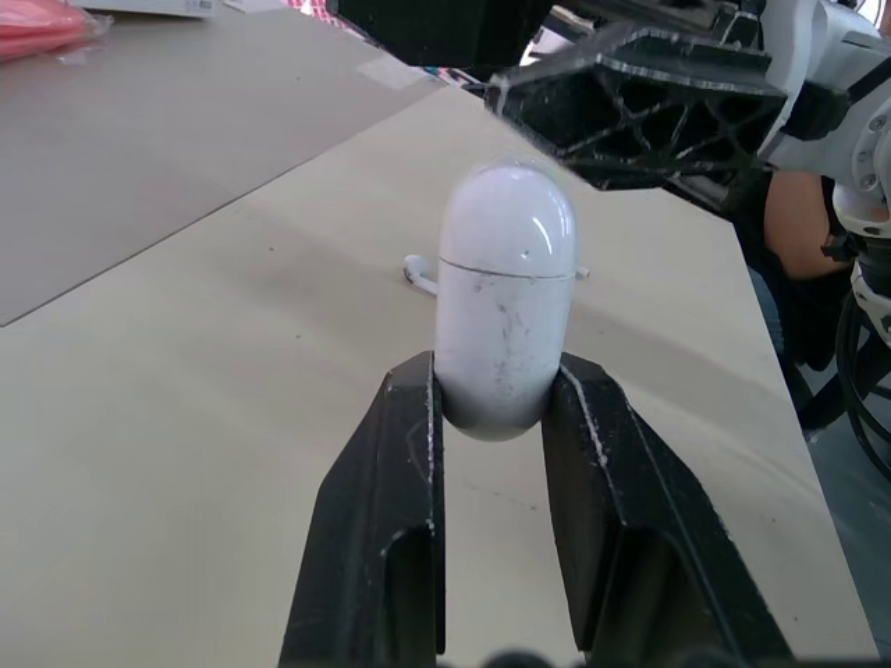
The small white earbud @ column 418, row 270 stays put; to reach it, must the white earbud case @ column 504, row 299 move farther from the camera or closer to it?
farther
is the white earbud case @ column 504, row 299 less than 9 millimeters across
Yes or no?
no
